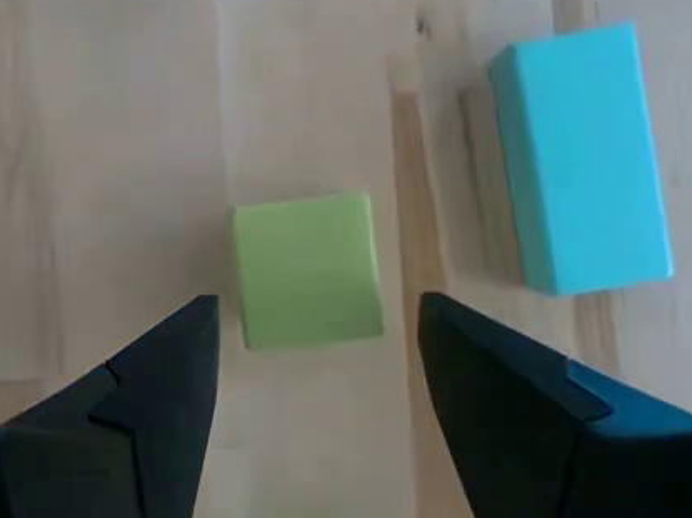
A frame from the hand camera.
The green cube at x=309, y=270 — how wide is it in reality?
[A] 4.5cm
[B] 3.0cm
B
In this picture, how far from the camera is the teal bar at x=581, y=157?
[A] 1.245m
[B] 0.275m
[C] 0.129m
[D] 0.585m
C
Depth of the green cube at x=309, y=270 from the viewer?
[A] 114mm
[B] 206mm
A
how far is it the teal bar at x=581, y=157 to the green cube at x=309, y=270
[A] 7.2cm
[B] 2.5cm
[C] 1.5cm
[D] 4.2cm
A
